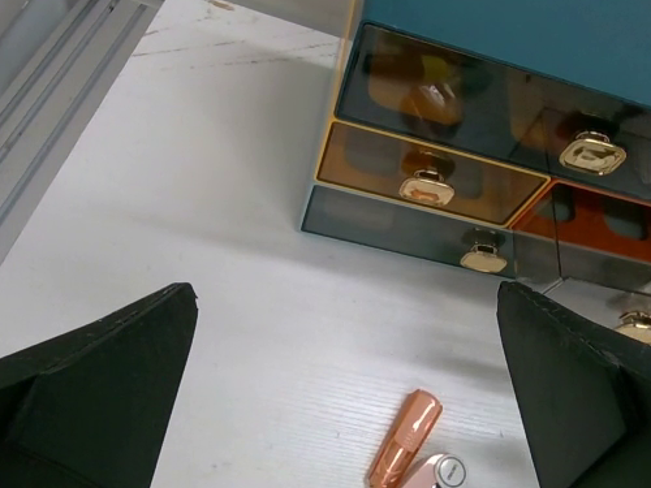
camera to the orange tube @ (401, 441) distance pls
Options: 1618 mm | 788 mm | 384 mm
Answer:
384 mm
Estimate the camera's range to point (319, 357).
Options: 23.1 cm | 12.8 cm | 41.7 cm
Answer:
41.7 cm
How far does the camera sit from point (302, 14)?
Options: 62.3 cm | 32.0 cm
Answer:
62.3 cm
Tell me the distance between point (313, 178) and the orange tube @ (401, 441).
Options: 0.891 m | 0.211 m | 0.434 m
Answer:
0.211 m
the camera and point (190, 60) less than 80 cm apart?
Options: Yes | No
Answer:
Yes
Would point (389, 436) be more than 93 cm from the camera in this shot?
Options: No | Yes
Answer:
No
